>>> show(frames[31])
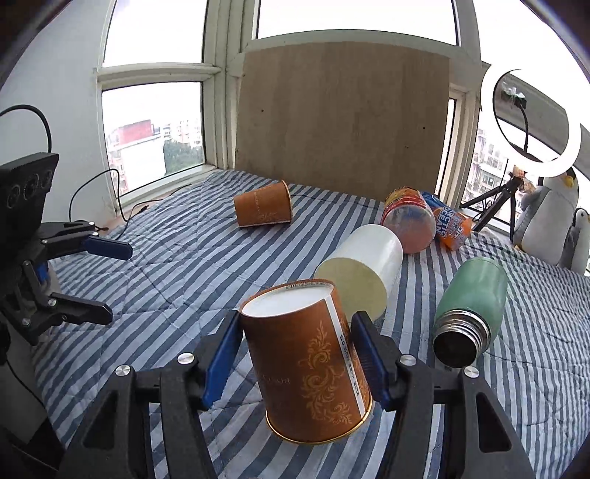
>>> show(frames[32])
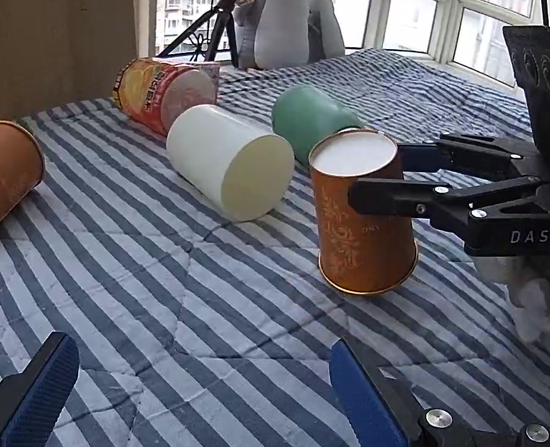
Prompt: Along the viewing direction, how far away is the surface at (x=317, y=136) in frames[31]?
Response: 19 in.

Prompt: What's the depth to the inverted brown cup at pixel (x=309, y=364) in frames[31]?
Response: Roughly 4 in.

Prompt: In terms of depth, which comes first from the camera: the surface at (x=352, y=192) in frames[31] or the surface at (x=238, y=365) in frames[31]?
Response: The surface at (x=238, y=365) in frames[31] is closer.

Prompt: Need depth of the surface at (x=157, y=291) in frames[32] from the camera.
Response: Estimated at 9 in.

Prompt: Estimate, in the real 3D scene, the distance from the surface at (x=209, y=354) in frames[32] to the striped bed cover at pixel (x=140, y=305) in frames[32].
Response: About 2 in, straight-line.

